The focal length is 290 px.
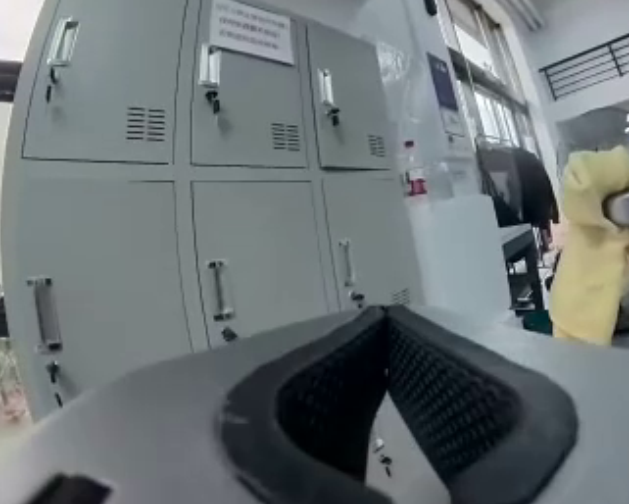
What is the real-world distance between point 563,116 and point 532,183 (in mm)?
3948

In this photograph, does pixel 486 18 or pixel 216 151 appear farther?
pixel 486 18

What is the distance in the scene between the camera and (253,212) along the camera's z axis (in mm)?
609

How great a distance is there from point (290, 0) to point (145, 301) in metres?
1.47

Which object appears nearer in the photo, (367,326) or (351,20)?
(367,326)

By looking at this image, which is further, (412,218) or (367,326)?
(412,218)

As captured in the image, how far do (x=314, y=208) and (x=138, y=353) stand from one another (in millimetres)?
446

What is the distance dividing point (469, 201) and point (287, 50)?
2.632 ft

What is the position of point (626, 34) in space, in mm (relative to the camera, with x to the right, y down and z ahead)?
(5388, -3431, 2390)

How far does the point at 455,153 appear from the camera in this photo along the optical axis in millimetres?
1817

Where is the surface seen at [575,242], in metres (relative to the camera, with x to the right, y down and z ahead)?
(0.206, 0.006, 0.186)

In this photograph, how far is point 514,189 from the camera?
6.185 feet

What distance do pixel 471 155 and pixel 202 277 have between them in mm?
2090

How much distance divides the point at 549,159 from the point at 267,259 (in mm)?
5226

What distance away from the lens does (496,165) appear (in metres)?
1.92

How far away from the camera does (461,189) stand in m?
1.83

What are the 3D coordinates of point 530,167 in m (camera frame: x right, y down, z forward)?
(1.756, -0.606, 1.949)

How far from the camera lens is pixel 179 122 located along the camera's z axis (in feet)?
1.72

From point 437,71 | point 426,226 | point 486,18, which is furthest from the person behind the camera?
point 486,18

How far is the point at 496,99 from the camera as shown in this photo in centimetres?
310.2

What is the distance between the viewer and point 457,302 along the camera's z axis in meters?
0.92

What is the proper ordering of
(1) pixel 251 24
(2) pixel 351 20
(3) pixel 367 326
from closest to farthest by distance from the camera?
(3) pixel 367 326
(1) pixel 251 24
(2) pixel 351 20

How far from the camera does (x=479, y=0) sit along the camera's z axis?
3.25 metres
